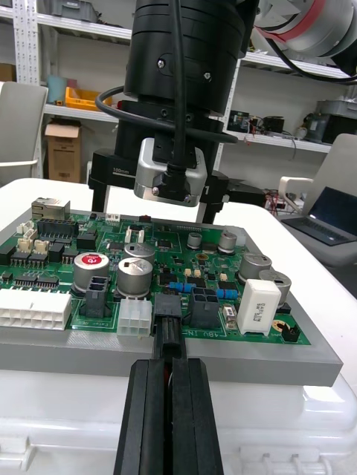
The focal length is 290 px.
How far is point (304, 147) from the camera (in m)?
2.65
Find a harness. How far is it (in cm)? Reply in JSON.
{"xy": [169, 338], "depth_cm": 11.7}
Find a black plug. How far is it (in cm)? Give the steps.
Location: (166, 306)
Opposite edges: (153, 308), (181, 308)
Size in pixels = 181 - 153 = 28 px
Physical size: about 1.3 cm
Depth = focal length * physical size / size in pixels = 290 * 1.3 / 28 = 13.5 cm
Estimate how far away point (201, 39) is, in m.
0.19
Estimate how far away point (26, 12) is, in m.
1.98
